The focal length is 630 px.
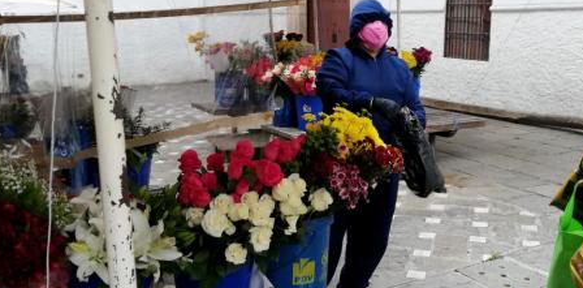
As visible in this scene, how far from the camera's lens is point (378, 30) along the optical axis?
3014 mm

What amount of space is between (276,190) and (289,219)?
12cm

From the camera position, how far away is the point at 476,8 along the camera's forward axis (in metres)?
9.72

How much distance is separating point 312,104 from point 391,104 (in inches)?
97.0

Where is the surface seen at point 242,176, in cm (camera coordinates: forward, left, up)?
(229, 18, -12)

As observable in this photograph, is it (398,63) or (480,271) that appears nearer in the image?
(398,63)

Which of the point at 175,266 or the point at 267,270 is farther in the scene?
the point at 267,270

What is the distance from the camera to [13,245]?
5.73 feet

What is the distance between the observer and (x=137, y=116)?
3.09 meters

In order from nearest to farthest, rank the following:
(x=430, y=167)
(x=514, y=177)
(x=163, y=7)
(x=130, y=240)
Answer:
(x=130, y=240) < (x=430, y=167) < (x=514, y=177) < (x=163, y=7)

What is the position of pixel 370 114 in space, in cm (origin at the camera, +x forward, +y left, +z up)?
(299, -38, 14)

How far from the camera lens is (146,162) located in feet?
13.5

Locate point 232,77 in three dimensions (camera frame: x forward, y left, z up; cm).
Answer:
(282, 26, 30)

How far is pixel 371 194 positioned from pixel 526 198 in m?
2.80

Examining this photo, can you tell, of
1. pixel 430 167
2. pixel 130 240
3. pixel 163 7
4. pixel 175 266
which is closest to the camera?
pixel 130 240

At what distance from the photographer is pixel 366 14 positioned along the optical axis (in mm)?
3046

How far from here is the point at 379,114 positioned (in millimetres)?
3008

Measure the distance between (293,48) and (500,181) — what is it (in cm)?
239

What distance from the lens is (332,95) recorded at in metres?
3.07

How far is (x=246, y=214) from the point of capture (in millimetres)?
2172

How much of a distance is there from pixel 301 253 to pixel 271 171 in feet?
1.60

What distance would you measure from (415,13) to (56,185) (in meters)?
9.26

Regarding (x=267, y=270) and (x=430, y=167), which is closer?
(x=267, y=270)
